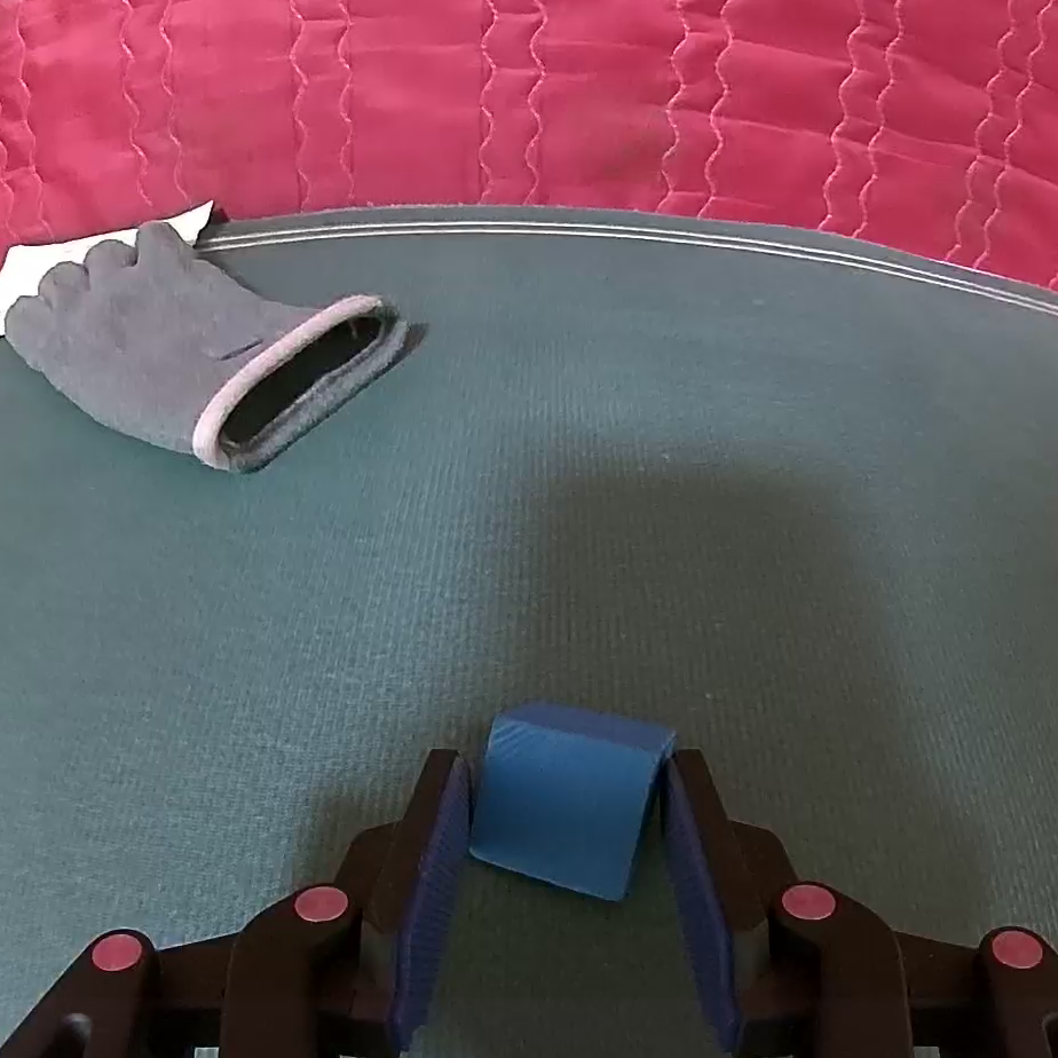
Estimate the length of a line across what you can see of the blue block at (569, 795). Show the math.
Actual span ≈ 2.9 cm
Opposite edges: (482, 771), (644, 816)
Span in pixels = √((644 - 482)² + (816 - 771)²) = 168 px
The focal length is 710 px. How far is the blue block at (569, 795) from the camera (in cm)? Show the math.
Distance from the camera = focal length × actual span / span in pixels = 710 × 2.9 / 168 = 12.3 cm
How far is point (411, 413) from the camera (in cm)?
21.0
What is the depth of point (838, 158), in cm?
33.8
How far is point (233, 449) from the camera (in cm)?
17.8
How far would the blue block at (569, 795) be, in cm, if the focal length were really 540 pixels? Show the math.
Distance from the camera = focal length × actual span / span in pixels = 540 × 2.9 / 168 = 9.3 cm
